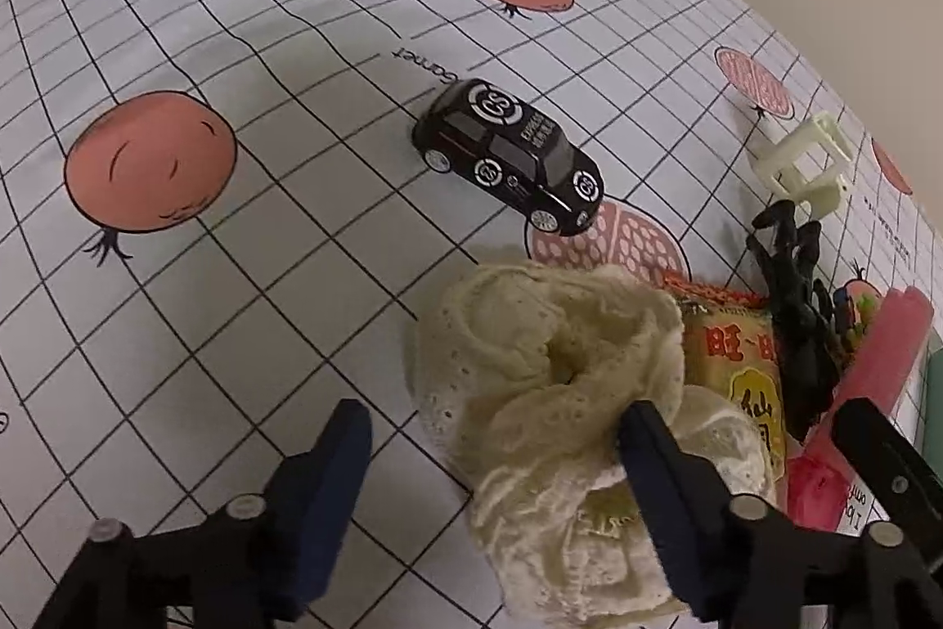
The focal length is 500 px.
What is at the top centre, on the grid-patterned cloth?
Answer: A small black toy car
How much does the black toy car seen at (510, 157) measure along its longest side in inches? No need to be exact. Tell me briefly.
Answer: around 3 in
Compute the depth of the black toy car seen at (510, 157) in camera coordinates. Use inches. No need to be exact. Tell me briefly.
Answer: I'd estimate 6 in.
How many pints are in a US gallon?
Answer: There are 8 US pints in a US gallon.
Would a 0.67 in slot accommodate the black toy car seen at (510, 157) widthwise? True or false?
Answer: false
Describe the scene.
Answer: A dark gripper reaches over a white cloth printed with a black grid and reddish fruit drawings. A bunched cream fabric item lies in the middle, with a small black vehicle above it. To the right are a printed packet, a black figure-like object, a pink item and a pale green plastic piece.
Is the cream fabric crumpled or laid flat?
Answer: The cream fabric is crumpled and bunched up.
